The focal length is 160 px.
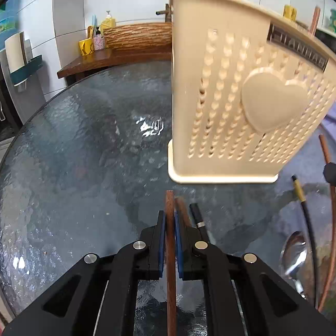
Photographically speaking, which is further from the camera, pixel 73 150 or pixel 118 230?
pixel 73 150

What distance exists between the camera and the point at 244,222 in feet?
0.44

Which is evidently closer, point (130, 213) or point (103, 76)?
point (130, 213)

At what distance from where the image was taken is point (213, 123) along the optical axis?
0.329 feet

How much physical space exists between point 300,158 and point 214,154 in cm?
19.1

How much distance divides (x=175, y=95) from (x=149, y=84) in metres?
0.27

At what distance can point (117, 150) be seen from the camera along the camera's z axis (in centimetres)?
18.7

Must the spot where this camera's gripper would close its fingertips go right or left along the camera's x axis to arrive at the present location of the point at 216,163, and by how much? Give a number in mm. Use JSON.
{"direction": "right", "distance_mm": 41}

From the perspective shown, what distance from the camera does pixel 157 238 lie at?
87 mm

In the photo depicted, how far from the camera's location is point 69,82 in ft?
2.03

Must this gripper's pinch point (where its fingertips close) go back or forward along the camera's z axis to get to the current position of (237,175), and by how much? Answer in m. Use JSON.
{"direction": "forward", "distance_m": 0.025}

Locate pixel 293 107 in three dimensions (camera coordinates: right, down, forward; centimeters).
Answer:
(8.7, -4.4, 7.9)

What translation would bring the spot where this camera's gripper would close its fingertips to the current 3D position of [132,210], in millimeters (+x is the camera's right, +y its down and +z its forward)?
(-35, 0, 12)

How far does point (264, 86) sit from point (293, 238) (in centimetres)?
12.7

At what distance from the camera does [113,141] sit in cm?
19.7

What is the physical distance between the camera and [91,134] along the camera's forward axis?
0.676 ft

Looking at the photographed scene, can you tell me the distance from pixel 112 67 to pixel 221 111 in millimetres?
472

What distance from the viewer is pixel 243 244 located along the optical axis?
0.397ft

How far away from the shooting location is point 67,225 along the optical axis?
12.6cm

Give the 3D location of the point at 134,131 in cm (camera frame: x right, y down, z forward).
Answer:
(-4.6, -5.0, 20.9)

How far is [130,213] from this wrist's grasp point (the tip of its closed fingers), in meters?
0.04

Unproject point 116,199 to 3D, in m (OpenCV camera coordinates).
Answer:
(-0.051, 0.030, 0.147)

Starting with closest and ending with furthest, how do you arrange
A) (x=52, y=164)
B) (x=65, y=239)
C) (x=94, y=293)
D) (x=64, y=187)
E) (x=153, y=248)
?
(x=94, y=293) → (x=153, y=248) → (x=65, y=239) → (x=64, y=187) → (x=52, y=164)

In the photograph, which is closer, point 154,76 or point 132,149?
point 132,149

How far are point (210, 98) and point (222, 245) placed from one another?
117mm

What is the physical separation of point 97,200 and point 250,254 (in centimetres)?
13.9

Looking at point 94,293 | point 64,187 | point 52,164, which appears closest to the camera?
point 94,293
